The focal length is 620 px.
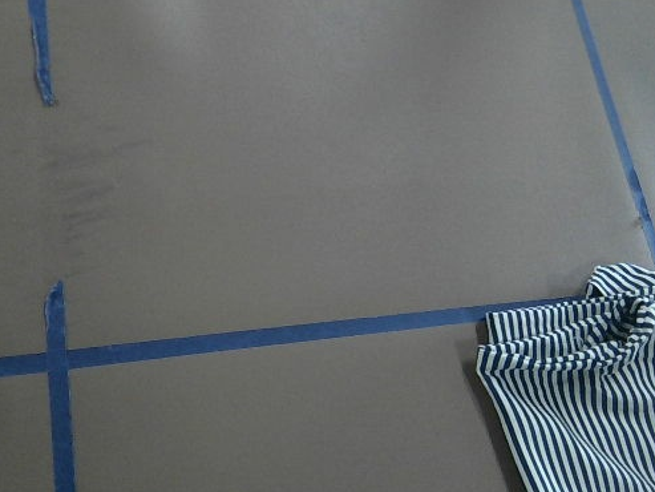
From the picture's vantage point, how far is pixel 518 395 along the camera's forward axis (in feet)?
1.227

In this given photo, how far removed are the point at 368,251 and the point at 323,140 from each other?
78 mm

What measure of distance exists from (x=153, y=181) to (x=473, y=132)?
0.718 ft

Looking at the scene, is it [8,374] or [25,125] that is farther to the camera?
[25,125]

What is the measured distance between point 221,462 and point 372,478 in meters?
0.085

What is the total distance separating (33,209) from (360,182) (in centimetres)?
19.1

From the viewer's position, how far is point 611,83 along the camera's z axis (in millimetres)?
487

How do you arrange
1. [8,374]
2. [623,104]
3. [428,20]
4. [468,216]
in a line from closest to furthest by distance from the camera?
[8,374] < [468,216] < [428,20] < [623,104]

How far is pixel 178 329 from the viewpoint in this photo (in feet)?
1.094

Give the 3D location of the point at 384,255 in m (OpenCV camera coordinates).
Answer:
(0.035, 0.006, 0.384)

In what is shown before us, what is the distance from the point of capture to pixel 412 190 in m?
0.404

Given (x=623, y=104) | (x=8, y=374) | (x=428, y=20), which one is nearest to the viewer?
(x=8, y=374)

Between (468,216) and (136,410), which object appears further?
(468,216)

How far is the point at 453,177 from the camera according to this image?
1.365 ft

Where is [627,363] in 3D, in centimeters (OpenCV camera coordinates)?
(18.4, 7.2, 38.1)

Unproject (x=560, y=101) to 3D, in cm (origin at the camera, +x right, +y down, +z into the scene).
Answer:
(17.1, -10.6, 46.5)

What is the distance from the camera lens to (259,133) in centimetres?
38.5

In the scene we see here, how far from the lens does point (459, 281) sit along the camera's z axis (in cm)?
39.3

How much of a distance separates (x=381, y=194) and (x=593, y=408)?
0.624 ft

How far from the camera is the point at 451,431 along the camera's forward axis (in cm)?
36.0

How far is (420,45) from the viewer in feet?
1.455

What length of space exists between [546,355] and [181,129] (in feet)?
0.860

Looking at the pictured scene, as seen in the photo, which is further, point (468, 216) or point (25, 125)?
point (468, 216)
